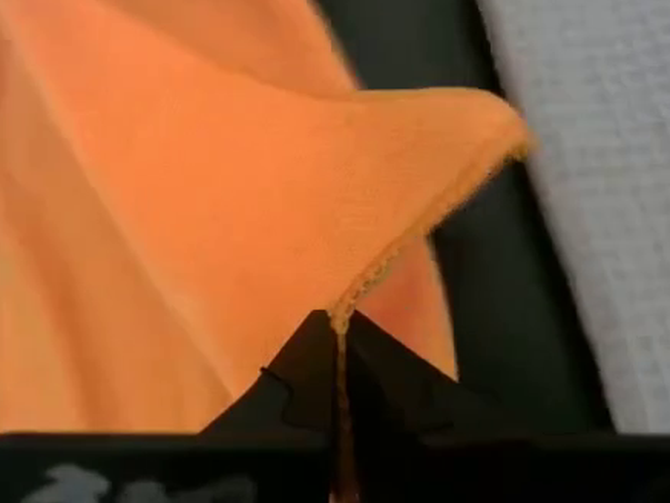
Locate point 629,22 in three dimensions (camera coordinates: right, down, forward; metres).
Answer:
(0.099, -0.078, 0.178)

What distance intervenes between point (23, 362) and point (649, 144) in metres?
0.25

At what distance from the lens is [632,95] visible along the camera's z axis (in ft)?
0.56

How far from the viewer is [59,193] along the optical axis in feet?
0.69

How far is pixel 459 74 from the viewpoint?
19.9 centimetres

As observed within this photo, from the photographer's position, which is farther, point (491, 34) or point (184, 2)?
point (184, 2)

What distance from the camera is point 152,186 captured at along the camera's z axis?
194 mm

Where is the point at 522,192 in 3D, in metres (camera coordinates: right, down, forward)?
(0.067, -0.021, 0.186)

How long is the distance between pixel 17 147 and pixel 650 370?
266mm

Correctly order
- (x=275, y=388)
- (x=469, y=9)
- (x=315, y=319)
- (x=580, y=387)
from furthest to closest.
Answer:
(x=469, y=9) → (x=580, y=387) → (x=315, y=319) → (x=275, y=388)

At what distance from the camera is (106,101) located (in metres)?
0.21

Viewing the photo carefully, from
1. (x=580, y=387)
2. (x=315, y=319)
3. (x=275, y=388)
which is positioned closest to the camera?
(x=275, y=388)

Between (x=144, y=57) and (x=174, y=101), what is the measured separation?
0.094 ft

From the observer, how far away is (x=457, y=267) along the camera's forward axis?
0.18 m

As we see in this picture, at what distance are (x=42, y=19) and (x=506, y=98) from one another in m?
0.21

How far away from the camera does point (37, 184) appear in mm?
213

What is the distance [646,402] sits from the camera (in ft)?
0.51

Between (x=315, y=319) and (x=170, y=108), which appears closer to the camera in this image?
(x=315, y=319)

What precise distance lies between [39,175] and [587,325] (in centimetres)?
22.8

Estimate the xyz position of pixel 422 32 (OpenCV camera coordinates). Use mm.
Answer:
(35, -89, 206)

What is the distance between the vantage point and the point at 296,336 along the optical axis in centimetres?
8.8

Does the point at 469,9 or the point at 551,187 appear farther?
the point at 469,9

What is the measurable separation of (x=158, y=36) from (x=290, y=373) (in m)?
0.19
